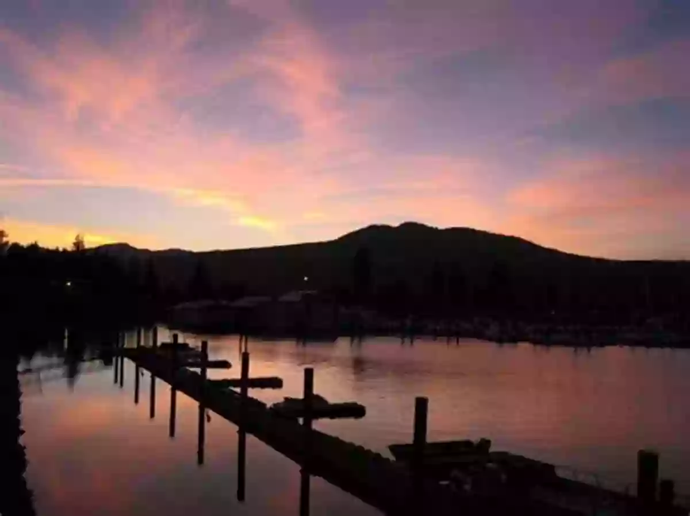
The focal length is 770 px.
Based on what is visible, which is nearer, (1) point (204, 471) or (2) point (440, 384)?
(1) point (204, 471)

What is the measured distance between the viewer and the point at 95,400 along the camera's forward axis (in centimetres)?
4659

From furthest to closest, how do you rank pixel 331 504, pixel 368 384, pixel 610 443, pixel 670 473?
1. pixel 368 384
2. pixel 610 443
3. pixel 670 473
4. pixel 331 504

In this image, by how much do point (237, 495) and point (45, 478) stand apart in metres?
7.60

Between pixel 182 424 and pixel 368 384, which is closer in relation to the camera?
pixel 182 424

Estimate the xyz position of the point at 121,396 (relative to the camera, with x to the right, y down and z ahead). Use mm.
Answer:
(-14107, 8747, 48781)

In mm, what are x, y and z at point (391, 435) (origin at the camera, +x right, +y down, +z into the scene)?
(2152, 8273, 36000)

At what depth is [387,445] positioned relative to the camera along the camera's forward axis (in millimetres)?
33750

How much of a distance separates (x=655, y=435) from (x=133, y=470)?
26.4 metres

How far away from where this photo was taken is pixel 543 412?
4719 centimetres

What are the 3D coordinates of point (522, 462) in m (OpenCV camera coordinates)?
(5.55, 6.39, 24.14)

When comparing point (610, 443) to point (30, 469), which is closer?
point (30, 469)

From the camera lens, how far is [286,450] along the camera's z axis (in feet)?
88.6

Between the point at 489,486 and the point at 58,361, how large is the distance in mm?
52934

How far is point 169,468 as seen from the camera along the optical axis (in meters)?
29.9

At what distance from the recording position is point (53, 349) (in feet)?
256

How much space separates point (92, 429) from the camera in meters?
37.6

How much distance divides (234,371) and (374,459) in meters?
45.3

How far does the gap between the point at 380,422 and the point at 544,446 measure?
27.5ft

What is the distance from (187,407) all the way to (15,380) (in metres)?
11.3

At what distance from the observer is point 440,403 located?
161ft

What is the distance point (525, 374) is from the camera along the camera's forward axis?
234 ft

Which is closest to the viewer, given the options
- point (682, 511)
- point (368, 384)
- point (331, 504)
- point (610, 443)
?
point (682, 511)
